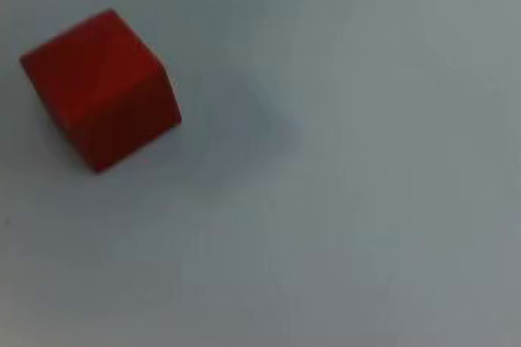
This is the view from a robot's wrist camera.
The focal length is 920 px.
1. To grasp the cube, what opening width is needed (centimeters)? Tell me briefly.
Maybe 5.5 cm.
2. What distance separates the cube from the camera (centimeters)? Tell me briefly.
41.6 cm.
